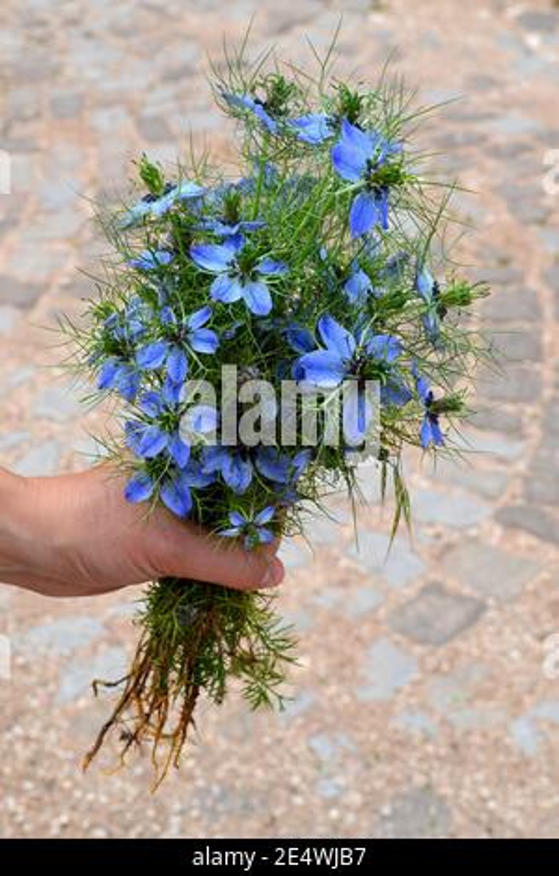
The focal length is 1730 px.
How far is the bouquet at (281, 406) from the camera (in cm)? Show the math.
Opposite edges: (379, 88), (159, 780)
True size ≈ 25.9 cm
Size in the image = √((379 - 159)² + (780 - 88)²) = 726 px
Distance from the camera = focal length · true size / size in the image = 1730 · 25.9 / 726 = 61.7 cm
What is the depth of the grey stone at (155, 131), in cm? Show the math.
Opposite edges: (138, 129), (170, 129)
True size ≈ 3.6 cm
Size in the image = 170 - 138 = 32 px
Distance from the camera = focal length · true size / size in the image = 1730 · 3.6 / 32 = 194.6 cm
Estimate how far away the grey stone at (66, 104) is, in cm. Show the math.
Opposite edges: (50, 104), (83, 104)
True size ≈ 3.8 cm
Size in the image = 83 - 50 = 33 px
Distance from the camera = focal length · true size / size in the image = 1730 · 3.8 / 33 = 199.2 cm
